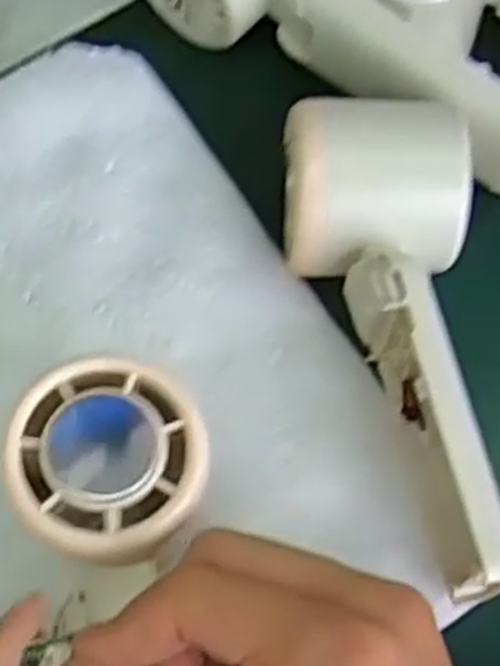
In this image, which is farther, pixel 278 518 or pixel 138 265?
pixel 138 265

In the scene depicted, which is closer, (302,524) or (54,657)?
(54,657)

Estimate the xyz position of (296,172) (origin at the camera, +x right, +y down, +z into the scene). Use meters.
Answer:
(0.015, -0.050, 0.301)

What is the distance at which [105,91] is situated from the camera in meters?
0.35

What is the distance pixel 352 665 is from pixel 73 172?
213 mm

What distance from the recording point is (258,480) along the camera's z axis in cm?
30.2

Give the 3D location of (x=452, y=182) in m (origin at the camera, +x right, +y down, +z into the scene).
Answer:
(0.063, -0.046, 0.294)

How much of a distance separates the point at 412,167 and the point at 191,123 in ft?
0.32

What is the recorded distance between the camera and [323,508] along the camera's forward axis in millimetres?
298

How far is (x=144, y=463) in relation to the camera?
24.6 cm

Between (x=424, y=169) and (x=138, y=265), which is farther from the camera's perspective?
(x=138, y=265)

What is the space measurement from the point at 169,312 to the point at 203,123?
0.08 m

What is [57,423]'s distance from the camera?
0.816ft

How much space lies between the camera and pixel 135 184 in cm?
34.0

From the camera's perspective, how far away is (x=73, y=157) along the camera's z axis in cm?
34.6

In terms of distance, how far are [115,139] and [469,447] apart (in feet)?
0.57

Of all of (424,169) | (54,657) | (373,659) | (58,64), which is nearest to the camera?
(373,659)

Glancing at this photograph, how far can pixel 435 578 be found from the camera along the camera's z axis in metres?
0.28

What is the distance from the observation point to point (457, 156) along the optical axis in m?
0.29

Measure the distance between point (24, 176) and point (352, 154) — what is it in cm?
12.3

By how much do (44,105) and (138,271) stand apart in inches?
3.03

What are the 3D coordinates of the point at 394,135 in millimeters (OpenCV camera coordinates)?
(45, -61, 299)

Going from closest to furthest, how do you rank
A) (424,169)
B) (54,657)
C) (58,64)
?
(54,657), (424,169), (58,64)
